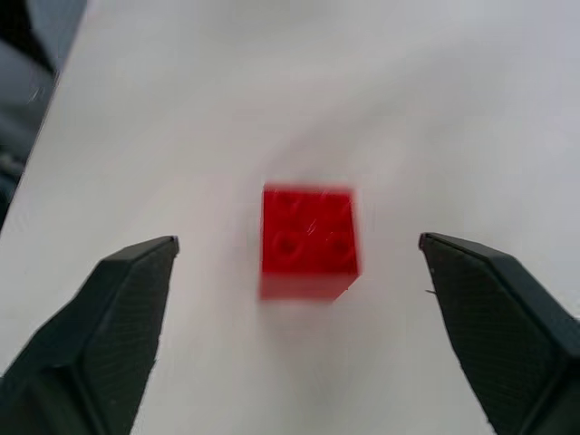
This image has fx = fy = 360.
Work out how far the surface at (x=293, y=219) is from the surface at (x=318, y=136).
A. 250 millimetres
B. 138 millimetres
C. 76 millimetres
=> C
Quick one: depth of the surface at (x=102, y=329)?
A. 28 millimetres
B. 60 millimetres
=> B
If I'm looking through this camera, how far away is the surface at (x=318, y=136)?
A. 182 millimetres
B. 295 millimetres
=> A
which of the surface at (x=473, y=283) and the surface at (x=252, y=295) does the camera see from farther away
A. the surface at (x=252, y=295)
B. the surface at (x=473, y=283)
=> A
